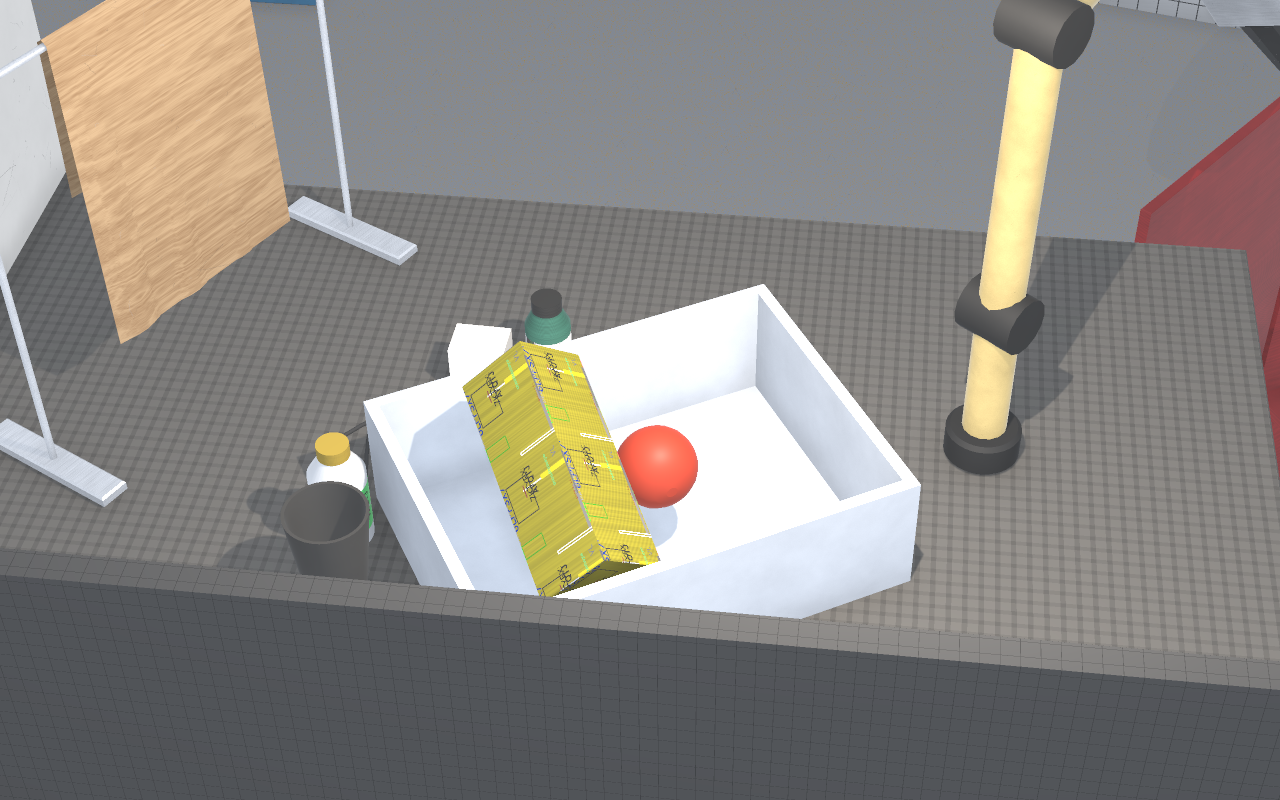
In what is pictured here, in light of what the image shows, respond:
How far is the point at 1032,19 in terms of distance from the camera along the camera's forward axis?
160.8 centimetres

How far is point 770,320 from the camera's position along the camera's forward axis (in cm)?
192.3

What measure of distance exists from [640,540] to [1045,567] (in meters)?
0.39

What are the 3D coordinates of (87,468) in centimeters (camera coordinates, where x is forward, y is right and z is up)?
(192.2, -52.1, -6.5)

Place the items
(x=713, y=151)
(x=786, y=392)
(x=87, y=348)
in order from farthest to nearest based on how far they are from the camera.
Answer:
(x=713, y=151)
(x=87, y=348)
(x=786, y=392)

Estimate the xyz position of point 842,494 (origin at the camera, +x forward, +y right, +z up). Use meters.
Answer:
(1.879, 0.187, -0.087)

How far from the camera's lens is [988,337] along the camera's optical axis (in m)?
1.81

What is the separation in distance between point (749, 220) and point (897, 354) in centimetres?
26.4

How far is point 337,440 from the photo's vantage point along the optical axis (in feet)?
5.91

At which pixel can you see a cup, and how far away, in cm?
(328, 522), 180.2 cm

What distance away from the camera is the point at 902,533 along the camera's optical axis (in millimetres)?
1770

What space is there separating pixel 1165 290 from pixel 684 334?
541mm

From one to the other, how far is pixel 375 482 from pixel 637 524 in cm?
30.3

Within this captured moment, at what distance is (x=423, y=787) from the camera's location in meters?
1.23

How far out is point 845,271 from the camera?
2.15 meters

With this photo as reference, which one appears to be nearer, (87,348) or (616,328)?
(616,328)

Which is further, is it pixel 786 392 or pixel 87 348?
pixel 87 348

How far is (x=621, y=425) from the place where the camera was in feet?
6.45
